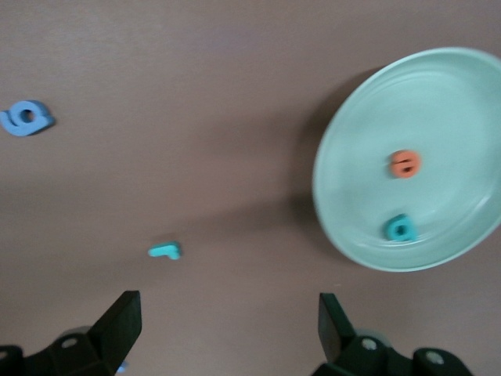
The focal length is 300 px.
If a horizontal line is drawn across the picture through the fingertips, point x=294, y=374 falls below it.
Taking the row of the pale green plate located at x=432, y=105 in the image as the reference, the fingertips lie below it.
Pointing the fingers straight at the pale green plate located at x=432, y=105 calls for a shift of 169 millimetres to the right and 121 millimetres up.
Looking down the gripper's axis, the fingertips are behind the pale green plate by 111 millimetres.
